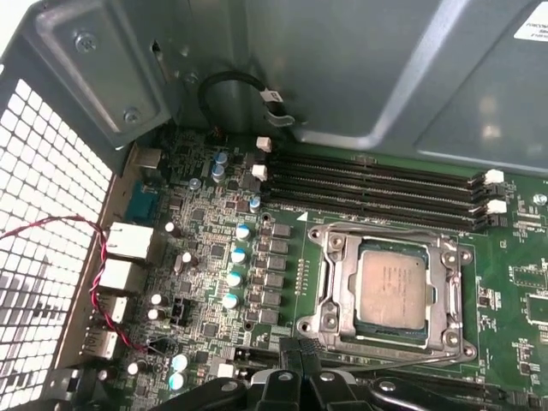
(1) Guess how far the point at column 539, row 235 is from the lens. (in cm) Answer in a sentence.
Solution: The estimated depth of the point at column 539, row 235 from the camera is 21.6 cm.
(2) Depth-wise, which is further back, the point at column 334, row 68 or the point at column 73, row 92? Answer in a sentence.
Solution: Of the point at column 334, row 68 and the point at column 73, row 92, the one sitting further away is the point at column 334, row 68.
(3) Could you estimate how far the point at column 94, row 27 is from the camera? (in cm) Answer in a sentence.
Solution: Seen from the camera, the point at column 94, row 27 lies at a depth of 11.8 cm.
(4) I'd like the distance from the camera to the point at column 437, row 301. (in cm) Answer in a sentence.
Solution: In this image, the depth of the point at column 437, row 301 is roughly 19.4 cm.
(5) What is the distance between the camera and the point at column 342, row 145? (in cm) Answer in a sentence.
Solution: In this image, the depth of the point at column 342, row 145 is roughly 23.4 cm.
